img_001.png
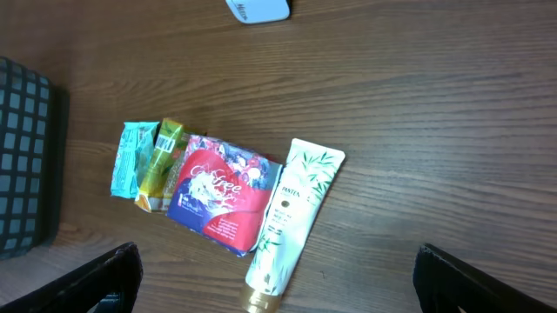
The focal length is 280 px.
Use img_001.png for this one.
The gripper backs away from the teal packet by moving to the right.
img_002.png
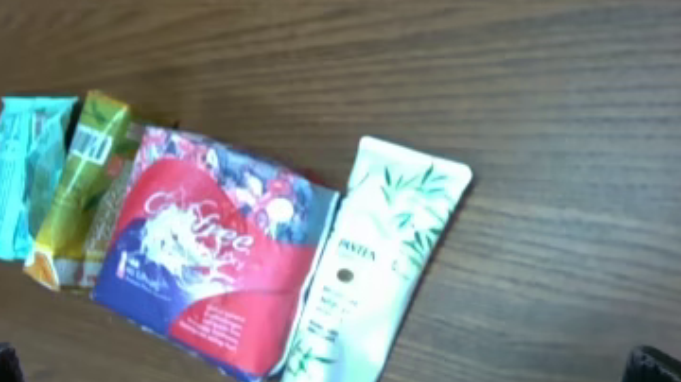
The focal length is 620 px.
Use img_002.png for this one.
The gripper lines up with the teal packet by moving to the left.
